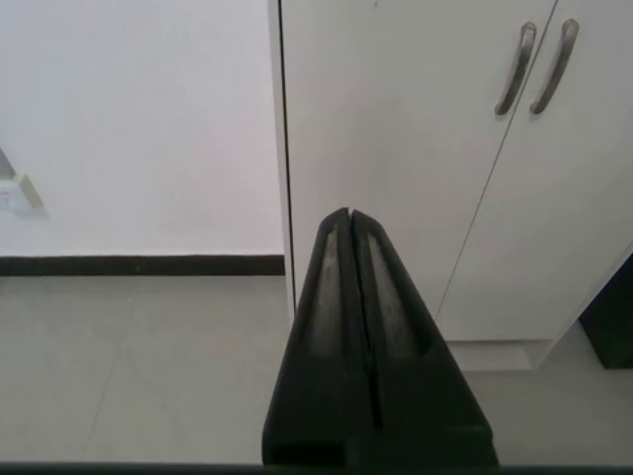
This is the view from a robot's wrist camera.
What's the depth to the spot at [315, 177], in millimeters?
514 millimeters
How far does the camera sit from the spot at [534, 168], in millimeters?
522 millimeters
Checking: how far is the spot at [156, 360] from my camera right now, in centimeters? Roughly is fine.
93 centimeters
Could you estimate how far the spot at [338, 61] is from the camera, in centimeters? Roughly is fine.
41 centimeters
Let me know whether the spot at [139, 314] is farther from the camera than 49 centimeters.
Yes
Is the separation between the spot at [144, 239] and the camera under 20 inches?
No
